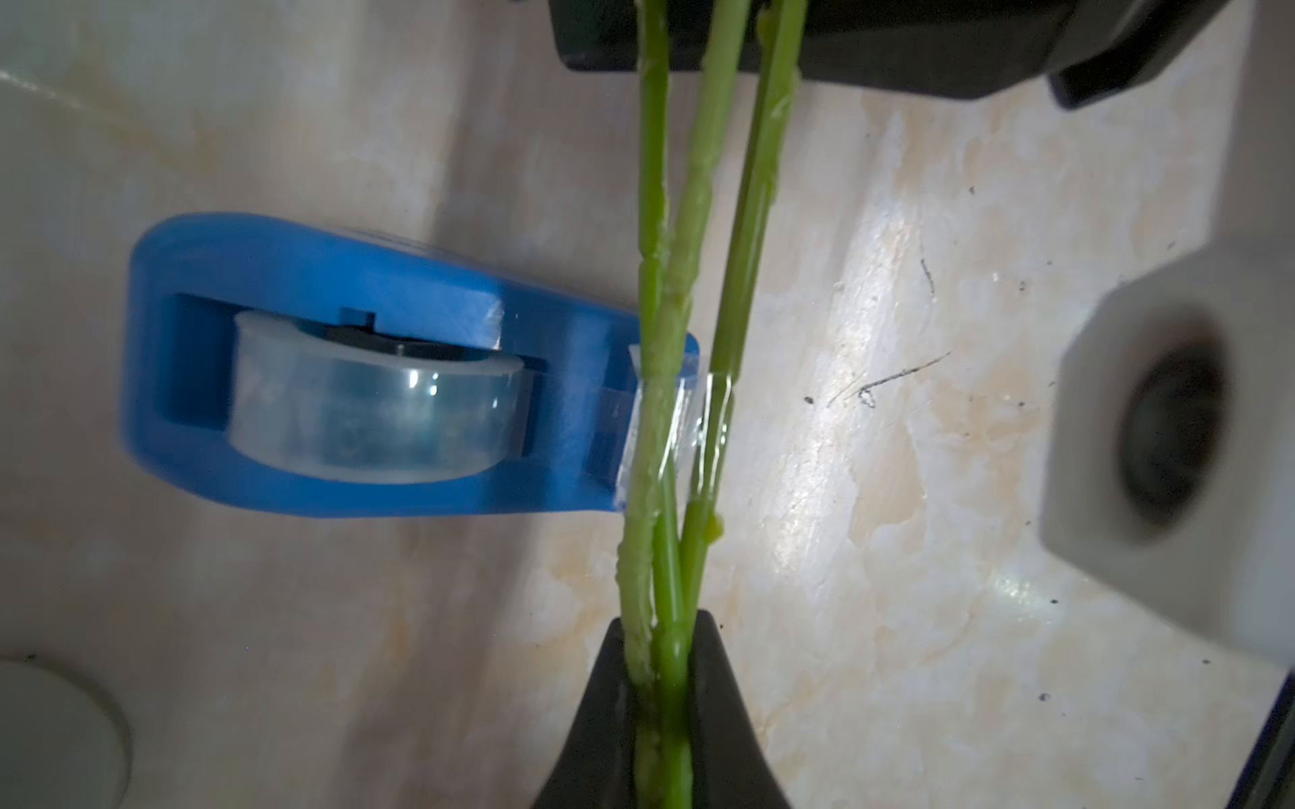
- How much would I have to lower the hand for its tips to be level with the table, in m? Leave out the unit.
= 0.057
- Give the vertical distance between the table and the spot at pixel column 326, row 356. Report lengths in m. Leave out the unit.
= 0.061
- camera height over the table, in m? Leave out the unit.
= 0.142
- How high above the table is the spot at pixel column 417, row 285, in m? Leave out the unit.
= 0.044
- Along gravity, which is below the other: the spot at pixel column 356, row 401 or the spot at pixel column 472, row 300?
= spot at pixel column 472, row 300
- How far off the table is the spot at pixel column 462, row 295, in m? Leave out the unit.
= 0.041
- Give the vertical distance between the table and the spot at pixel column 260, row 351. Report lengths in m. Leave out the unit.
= 0.060
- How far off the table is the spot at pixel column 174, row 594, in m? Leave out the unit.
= 0.000
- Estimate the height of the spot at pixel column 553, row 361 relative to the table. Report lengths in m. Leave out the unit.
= 0.034
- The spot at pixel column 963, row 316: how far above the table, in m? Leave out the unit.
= 0.000
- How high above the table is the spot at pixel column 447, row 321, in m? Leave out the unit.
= 0.043
